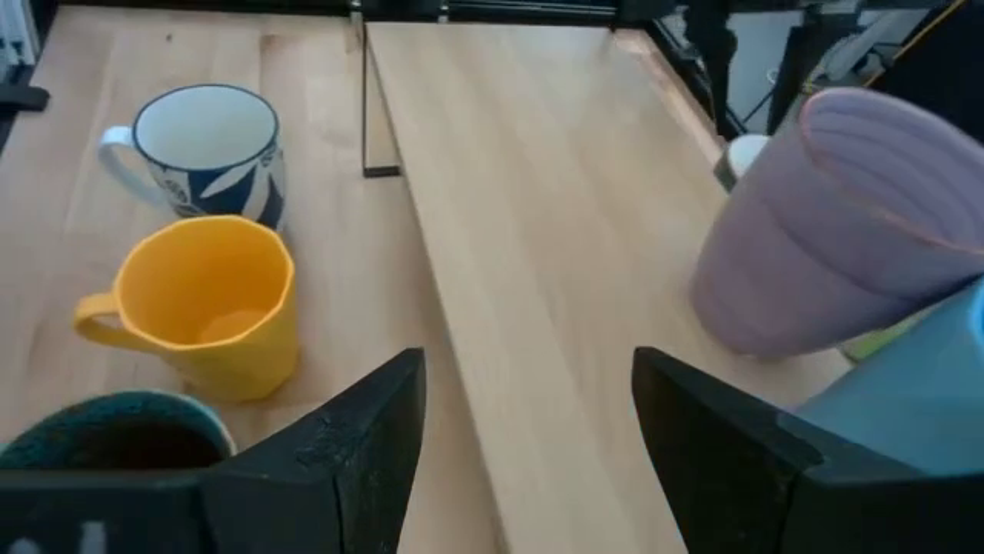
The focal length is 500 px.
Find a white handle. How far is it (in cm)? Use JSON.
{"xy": [117, 137], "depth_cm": 31.9}
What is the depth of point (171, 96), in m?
0.34
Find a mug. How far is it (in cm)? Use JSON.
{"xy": [203, 131], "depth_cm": 34.5}
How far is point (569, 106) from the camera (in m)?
0.34
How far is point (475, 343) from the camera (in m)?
0.22
